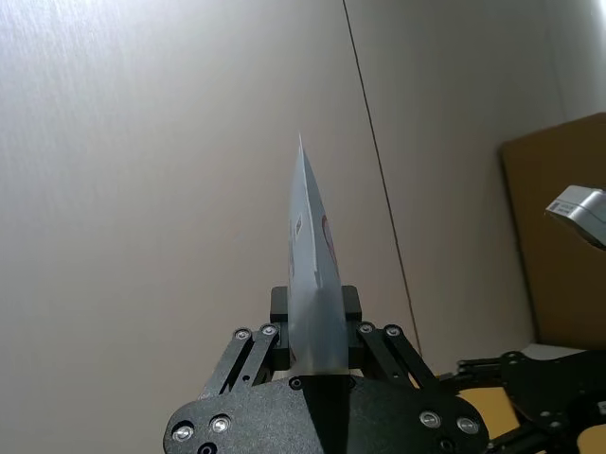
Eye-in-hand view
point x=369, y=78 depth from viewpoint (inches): 26.2
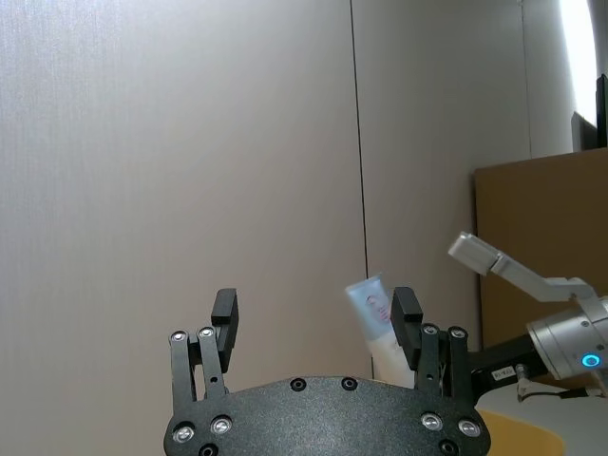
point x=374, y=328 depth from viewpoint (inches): 16.7
